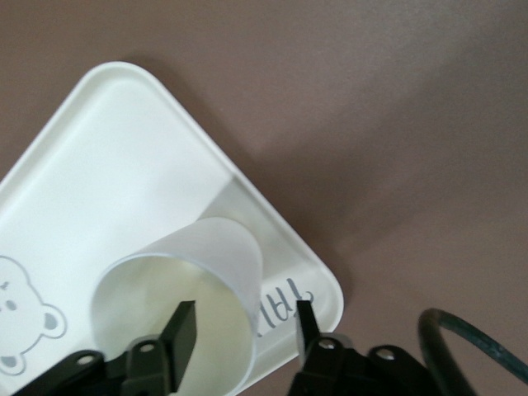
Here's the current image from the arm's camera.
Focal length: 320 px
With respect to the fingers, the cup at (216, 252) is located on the left.
